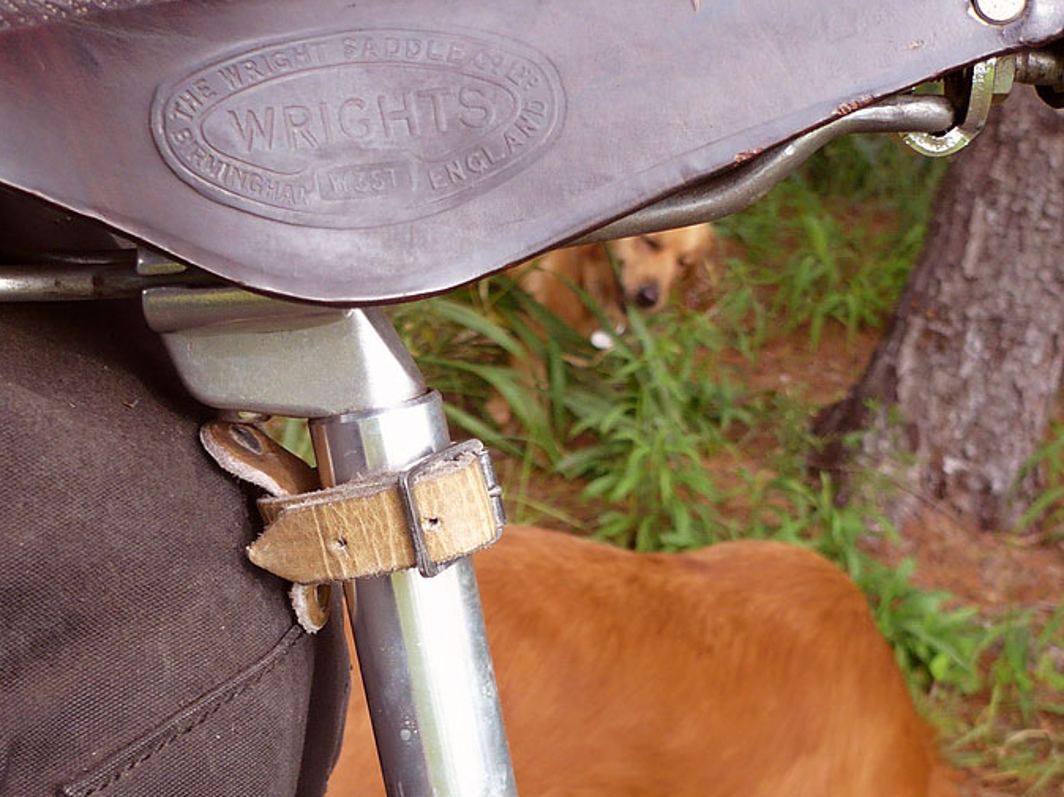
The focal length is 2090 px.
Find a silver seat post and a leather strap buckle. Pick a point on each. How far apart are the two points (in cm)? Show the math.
Silver seat post: at (390, 606), depth ~ 46.7 cm
Leather strap buckle: at (415, 515), depth ~ 44.6 cm
Offset in the image plane ~ 2.1 cm
Depth offset = 46.7 - 44.6 = 2.1 cm
Distance = sqrt(offset in the image plane**2 + depth offset**2) = sqrt(2.1**2 + 2.1**2) = 3.0 cm
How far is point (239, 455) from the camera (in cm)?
46.9
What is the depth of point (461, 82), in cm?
41.2
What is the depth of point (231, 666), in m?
0.456
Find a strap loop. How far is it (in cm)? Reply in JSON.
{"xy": [384, 520], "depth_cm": 45.0}
